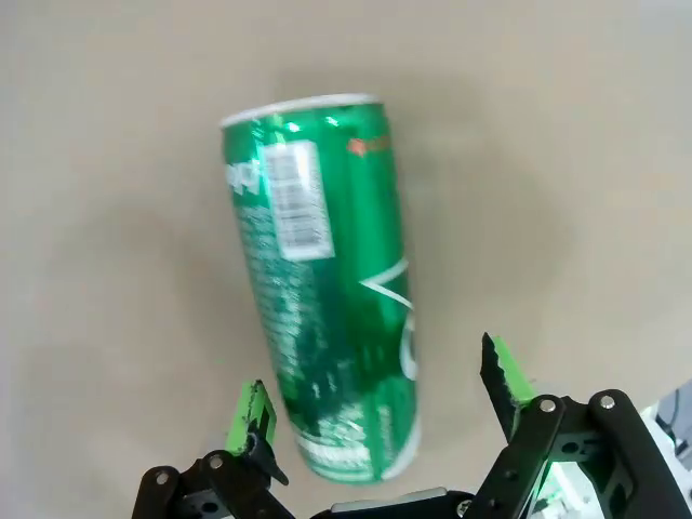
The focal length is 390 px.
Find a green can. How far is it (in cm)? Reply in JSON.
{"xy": [310, 173], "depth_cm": 10.0}
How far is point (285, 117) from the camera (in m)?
0.10
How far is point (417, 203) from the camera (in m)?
0.15
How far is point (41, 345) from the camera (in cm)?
15.4
